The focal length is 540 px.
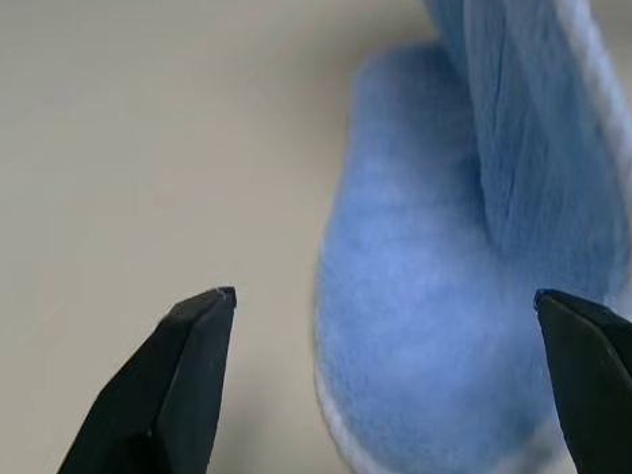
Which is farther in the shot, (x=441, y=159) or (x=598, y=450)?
(x=441, y=159)

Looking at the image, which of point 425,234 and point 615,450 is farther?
point 425,234

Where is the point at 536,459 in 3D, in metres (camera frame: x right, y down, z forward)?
(0.063, 0.064, 0.149)

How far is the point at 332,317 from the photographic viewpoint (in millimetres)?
198

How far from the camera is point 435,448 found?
6.17 inches

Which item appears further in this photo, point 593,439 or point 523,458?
point 523,458

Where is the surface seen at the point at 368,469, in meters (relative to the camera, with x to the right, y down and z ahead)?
(0.016, 0.070, 0.158)

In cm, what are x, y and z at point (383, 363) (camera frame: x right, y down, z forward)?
(2.3, 4.3, 18.0)

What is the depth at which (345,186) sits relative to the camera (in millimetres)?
248

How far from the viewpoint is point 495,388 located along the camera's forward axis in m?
0.165

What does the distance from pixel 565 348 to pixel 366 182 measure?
0.495 ft

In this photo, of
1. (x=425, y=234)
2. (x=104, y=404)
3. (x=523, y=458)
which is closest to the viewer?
(x=104, y=404)

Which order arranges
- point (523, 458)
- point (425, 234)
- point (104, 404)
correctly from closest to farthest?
point (104, 404) → point (523, 458) → point (425, 234)

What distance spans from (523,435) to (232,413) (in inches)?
3.77

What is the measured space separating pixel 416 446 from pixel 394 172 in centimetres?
12.7

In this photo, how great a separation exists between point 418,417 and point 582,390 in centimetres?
7.6

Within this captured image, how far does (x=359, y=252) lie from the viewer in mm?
216

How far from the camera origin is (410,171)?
24.3 centimetres

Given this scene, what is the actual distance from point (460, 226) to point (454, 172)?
1.35 inches

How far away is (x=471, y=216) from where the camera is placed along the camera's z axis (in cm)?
21.5

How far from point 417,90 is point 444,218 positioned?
0.335 ft

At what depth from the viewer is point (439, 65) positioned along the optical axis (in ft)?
0.986

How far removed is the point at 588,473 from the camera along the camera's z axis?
3.63 inches
